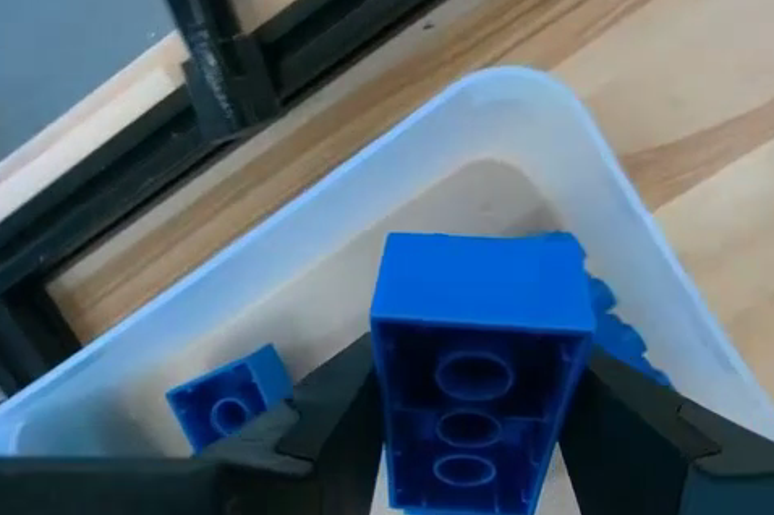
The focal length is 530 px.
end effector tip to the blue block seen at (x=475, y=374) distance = 0.025 m.
